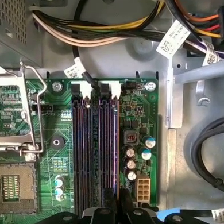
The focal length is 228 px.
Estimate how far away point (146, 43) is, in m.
0.184
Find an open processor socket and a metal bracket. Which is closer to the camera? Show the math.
Open processor socket: pixel (9, 186), depth ≈ 18.2 cm
Metal bracket: pixel (215, 68), depth ≈ 11.7 cm
Depths: 11.7 < 18.2
Closer: metal bracket
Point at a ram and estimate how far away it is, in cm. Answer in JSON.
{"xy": [116, 151], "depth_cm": 16.9}
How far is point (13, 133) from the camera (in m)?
0.177
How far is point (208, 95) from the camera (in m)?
0.193
